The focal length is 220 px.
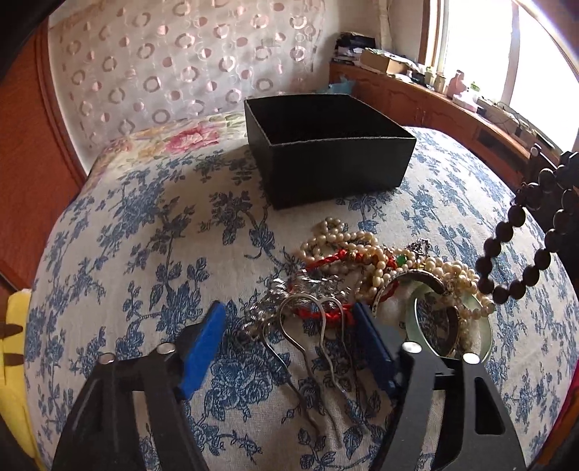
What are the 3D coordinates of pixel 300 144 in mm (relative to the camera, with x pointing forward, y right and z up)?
(131, 7, 65)

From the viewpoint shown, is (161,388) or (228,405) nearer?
(161,388)

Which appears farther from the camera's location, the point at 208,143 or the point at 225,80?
the point at 225,80

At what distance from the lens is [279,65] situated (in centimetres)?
146.6

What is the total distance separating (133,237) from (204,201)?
0.238ft

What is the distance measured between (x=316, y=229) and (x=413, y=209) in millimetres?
97

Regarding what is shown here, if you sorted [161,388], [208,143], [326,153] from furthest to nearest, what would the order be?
1. [208,143]
2. [326,153]
3. [161,388]

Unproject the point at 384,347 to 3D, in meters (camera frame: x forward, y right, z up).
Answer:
(0.078, 0.038, -0.041)

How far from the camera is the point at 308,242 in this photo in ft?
0.487

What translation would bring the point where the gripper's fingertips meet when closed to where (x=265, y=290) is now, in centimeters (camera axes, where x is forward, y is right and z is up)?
(0.2, -1.4, 0.8)

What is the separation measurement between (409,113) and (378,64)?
49.7 cm

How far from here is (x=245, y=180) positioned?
7.83 inches

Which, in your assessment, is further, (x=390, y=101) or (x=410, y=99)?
(x=390, y=101)

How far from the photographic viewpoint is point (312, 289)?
0.419ft

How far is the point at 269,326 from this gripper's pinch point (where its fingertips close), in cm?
2.0

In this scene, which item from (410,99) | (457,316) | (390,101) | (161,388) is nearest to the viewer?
(161,388)

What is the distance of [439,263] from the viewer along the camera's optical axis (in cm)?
12.2

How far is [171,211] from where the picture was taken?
17.5 cm

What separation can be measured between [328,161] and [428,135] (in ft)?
0.965

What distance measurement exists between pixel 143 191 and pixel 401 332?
10.33 inches

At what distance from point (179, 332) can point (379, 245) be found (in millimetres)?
146

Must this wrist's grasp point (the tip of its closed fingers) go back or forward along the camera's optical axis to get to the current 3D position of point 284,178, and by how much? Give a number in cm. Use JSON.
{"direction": "forward", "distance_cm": 1.9}

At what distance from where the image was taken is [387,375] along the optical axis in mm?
66

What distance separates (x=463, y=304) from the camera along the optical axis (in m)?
0.106

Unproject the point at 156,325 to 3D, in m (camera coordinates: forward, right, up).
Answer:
(0.115, -0.083, -0.050)

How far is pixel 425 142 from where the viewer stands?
10.94 inches

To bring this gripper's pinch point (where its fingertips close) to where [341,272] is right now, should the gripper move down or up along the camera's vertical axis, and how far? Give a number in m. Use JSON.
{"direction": "up", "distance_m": 0.018}
